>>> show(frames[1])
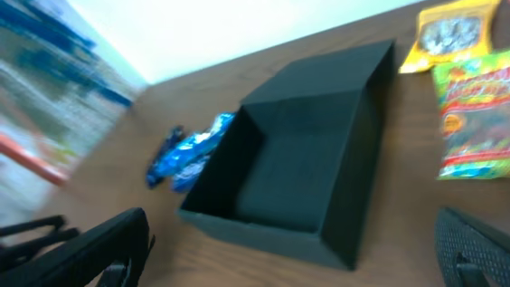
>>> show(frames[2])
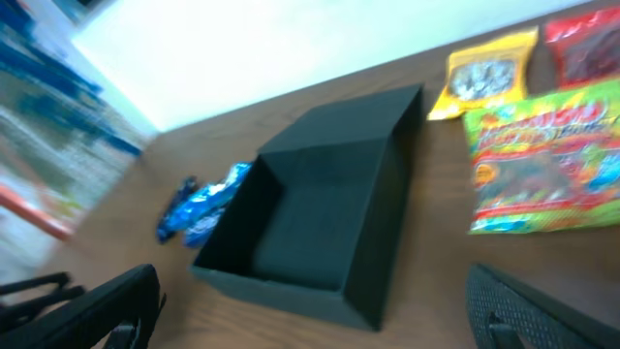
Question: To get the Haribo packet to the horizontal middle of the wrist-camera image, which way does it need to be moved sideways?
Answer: Left

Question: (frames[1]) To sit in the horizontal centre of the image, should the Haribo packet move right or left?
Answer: Left

